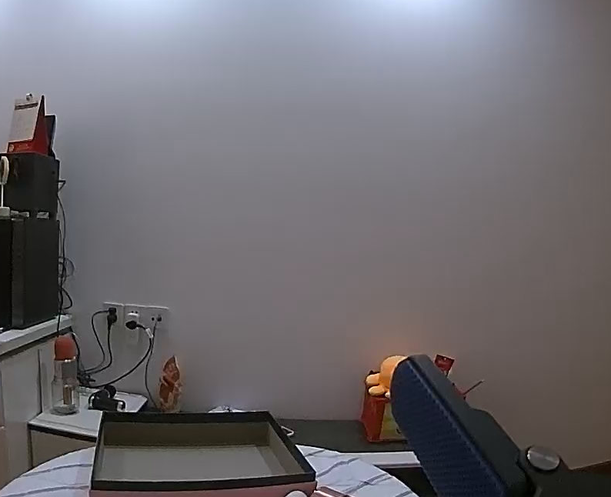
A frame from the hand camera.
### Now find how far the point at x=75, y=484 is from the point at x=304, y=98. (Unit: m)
approximately 1.354 m

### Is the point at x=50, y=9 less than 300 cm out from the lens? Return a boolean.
true

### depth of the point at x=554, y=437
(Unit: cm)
approximately 163.7 cm

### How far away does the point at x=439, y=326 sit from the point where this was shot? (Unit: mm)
approximately 1603 mm

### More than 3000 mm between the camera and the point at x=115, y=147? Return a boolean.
false

